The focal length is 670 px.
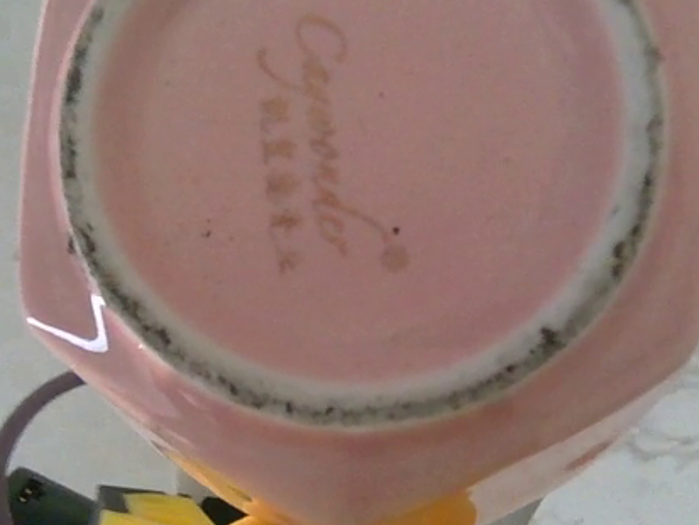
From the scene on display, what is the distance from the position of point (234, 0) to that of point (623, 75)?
0.128 ft

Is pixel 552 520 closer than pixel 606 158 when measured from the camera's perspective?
No

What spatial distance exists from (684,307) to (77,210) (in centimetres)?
5.8

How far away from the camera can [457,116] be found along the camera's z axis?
0.213 ft

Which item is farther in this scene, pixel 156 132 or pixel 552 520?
pixel 552 520

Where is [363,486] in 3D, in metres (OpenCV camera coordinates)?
(0.001, 0.020, 0.059)

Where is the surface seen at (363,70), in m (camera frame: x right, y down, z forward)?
(0.001, -0.019, 0.066)

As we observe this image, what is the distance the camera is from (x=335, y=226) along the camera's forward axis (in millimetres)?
62

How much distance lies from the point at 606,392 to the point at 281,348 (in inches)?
1.21

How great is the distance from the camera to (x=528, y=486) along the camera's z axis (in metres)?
0.072

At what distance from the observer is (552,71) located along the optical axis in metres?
0.065

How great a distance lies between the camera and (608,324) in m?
0.060

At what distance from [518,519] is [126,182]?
0.769 metres

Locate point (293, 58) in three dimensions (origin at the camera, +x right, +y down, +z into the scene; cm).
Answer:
(-0.6, -2.0, 6.7)

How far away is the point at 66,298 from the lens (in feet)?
0.210

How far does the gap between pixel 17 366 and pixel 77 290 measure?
657 millimetres

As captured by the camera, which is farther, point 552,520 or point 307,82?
point 552,520

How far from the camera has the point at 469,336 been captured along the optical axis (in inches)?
2.31

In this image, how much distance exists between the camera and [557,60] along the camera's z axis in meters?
0.066

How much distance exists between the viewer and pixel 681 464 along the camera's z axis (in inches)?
23.11
